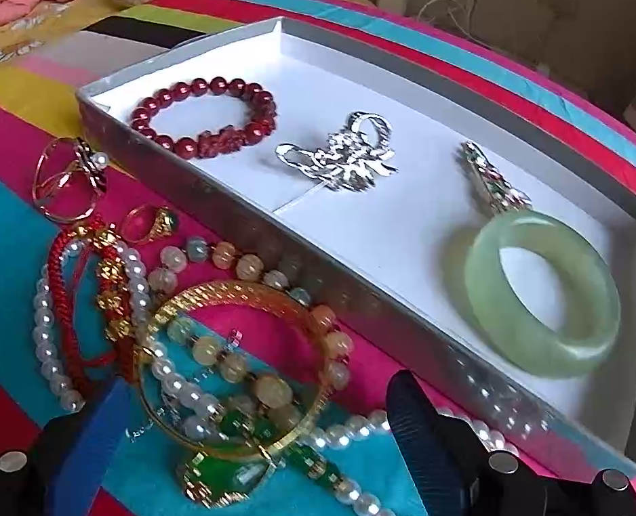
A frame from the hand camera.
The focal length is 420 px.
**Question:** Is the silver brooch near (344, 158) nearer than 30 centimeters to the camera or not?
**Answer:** yes

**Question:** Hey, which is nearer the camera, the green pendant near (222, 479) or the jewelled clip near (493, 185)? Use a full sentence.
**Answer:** Between the green pendant near (222, 479) and the jewelled clip near (493, 185), the lens is nearest to the green pendant.

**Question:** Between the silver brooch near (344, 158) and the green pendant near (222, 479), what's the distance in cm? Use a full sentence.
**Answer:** From the silver brooch near (344, 158) to the green pendant near (222, 479) it is 15 centimeters.

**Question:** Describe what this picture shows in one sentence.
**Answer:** Assorted jewellery, including bracelets, rings and beads, lies in and beside a shallow open box on a colourful striped cloth, with the gripper's two dark fingers at the bottom edge.

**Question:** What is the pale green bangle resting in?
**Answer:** The shallow open box

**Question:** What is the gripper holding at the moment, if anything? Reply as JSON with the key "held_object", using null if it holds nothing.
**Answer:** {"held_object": null}

